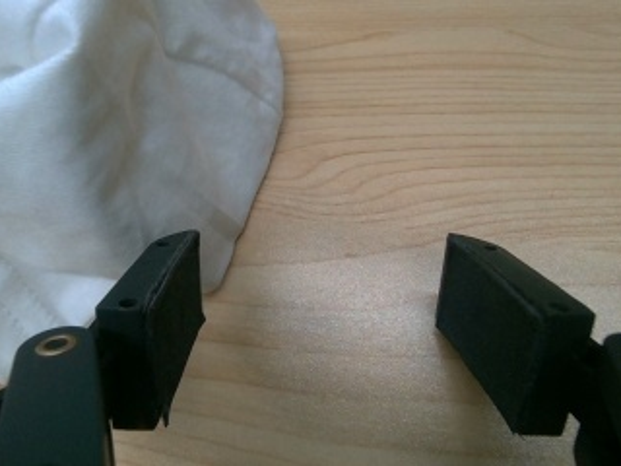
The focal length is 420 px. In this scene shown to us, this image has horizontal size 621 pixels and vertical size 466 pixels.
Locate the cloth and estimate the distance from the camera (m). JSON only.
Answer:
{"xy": [47, 154], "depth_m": 0.070}

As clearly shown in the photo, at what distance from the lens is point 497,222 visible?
4.86 inches

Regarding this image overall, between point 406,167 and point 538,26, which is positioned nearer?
point 406,167

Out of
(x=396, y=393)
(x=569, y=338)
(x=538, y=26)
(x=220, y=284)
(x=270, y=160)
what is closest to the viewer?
(x=569, y=338)

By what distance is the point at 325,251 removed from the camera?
125 millimetres

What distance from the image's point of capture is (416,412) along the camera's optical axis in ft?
0.326

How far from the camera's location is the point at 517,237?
12.0 cm

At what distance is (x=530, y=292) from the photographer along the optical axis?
2.69 inches

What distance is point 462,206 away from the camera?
12.7cm

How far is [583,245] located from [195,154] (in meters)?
0.105

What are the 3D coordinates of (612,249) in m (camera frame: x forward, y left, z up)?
(0.115, -0.079, -0.004)

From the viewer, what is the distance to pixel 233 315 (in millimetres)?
117

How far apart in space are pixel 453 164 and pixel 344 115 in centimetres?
4.3

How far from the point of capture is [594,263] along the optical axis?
114mm

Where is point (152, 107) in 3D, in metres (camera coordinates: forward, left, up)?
(0.091, 0.035, 0.028)

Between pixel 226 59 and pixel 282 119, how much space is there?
3.7 cm

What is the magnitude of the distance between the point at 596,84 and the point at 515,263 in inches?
4.19

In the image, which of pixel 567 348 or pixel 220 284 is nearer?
pixel 567 348
